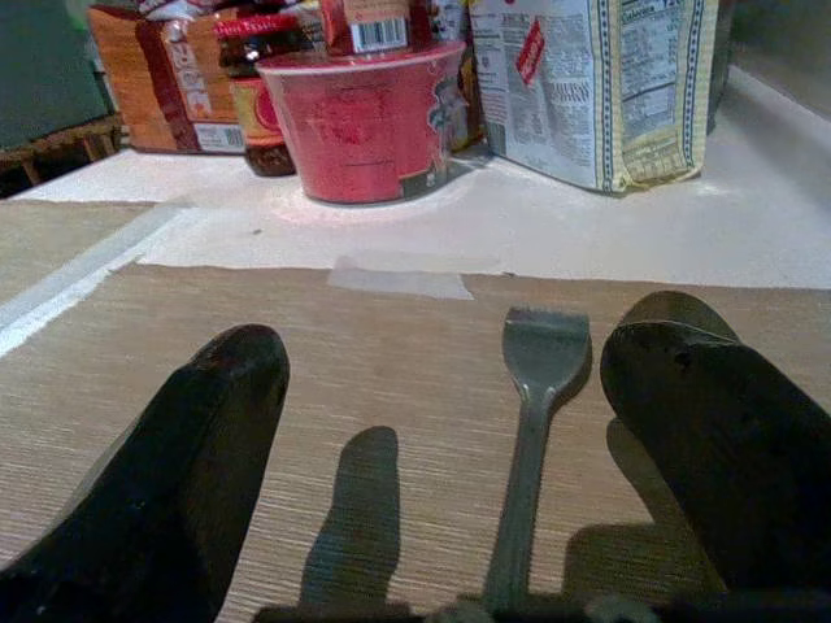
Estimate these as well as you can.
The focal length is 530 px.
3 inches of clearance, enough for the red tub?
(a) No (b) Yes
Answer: a
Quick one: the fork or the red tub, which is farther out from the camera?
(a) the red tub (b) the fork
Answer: a
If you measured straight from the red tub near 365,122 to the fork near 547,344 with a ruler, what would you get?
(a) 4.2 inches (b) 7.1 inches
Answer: b
